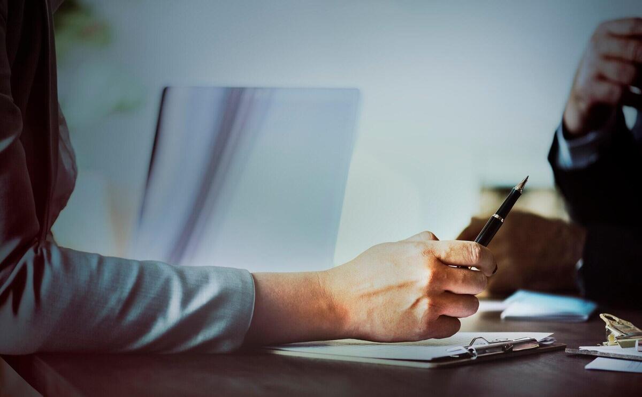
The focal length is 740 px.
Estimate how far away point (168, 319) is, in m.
0.533
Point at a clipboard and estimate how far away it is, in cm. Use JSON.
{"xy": [459, 352], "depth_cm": 52.6}
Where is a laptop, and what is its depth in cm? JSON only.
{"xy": [247, 177], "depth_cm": 95.6}
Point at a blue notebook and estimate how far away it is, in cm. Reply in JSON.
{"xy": [546, 307], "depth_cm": 92.7}
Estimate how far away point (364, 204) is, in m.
0.962
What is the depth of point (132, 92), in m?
0.954
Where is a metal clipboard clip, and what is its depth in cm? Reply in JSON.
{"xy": [498, 346], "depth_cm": 55.0}
